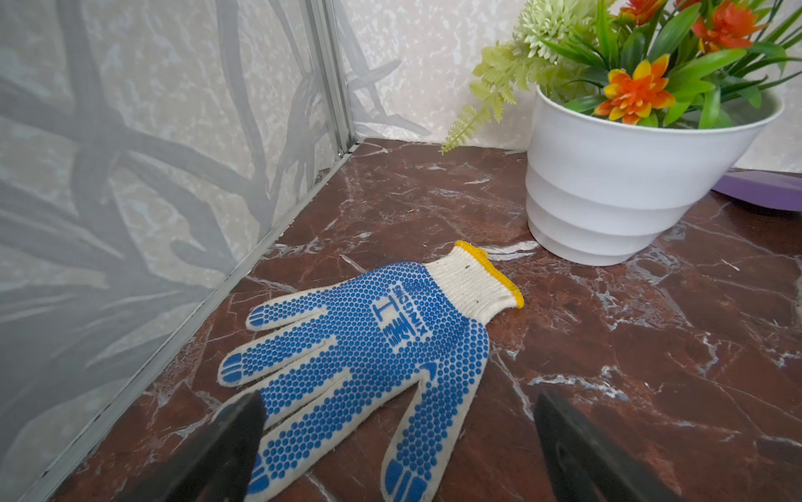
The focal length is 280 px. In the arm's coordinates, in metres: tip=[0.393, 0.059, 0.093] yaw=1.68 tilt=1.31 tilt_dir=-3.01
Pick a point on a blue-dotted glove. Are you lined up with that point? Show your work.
Blue-dotted glove: pixel (381, 331)
Going straight down, the gripper lands at: (410, 472)
Error right in the image ≈ -0.019 m
Error up in the image ≈ 0.080 m
Image right, in the arm's axes = (cos(yaw), sin(yaw)) = (cos(1.68), sin(1.68)) = (-0.109, 0.994)
Image up, in the arm's axes = (-sin(yaw), cos(yaw)) = (-0.994, -0.109)
Move = error right * image right + error up * image up = -0.019 * (-0.109, 0.994) + 0.080 * (-0.994, -0.109) = (-0.077, -0.028) m
Goal = tip + move = (0.393, 0.059) + (-0.077, -0.028) = (0.316, 0.031) m
Distance to move = sqrt((-0.077)^2 + (-0.028)^2) = 0.082 m
Lined up (within 0.02 m)? 0.082 >= 0.02, so no
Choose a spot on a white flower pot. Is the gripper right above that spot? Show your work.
White flower pot: pixel (608, 183)
Going straight down, the gripper lands at: (410, 472)
Error right in the image ≈ 0.131 m
Error up in the image ≈ 0.119 m
Image right, in the arm's axes = (cos(yaw), sin(yaw)) = (cos(1.68), sin(1.68)) = (-0.109, 0.994)
Image up, in the arm's axes = (-sin(yaw), cos(yaw)) = (-0.994, -0.109)
Move = error right * image right + error up * image up = 0.131 * (-0.109, 0.994) + 0.119 * (-0.994, -0.109) = (-0.133, 0.117) m
Goal = tip + move = (0.393, 0.059) + (-0.133, 0.117) = (0.260, 0.176) m
Distance to move = sqrt((-0.133)^2 + 0.117^2) = 0.177 m
Lined up (within 0.02 m)? 0.177 >= 0.02, so no
